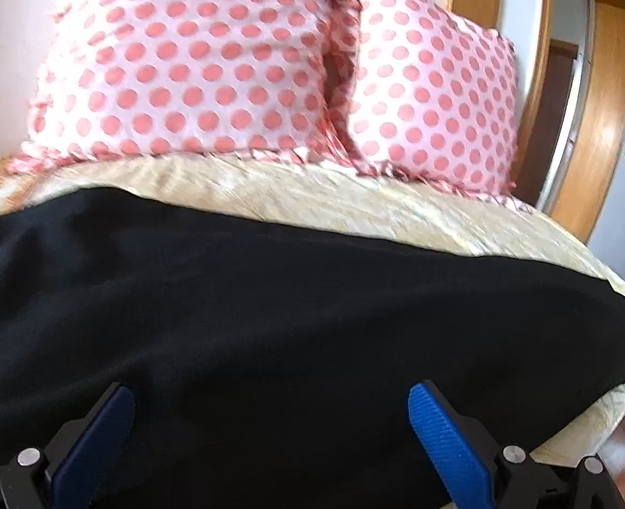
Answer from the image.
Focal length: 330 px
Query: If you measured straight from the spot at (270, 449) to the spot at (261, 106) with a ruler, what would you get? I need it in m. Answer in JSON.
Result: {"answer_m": 0.422}
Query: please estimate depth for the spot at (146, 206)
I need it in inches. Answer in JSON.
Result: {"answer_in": 8.7}
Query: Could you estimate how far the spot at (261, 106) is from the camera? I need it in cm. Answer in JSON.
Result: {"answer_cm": 42.1}
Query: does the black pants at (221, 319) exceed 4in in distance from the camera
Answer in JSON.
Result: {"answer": true}
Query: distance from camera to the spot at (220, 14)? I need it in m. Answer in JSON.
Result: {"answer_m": 0.364}
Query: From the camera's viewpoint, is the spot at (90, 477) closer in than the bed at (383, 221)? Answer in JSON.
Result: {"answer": true}
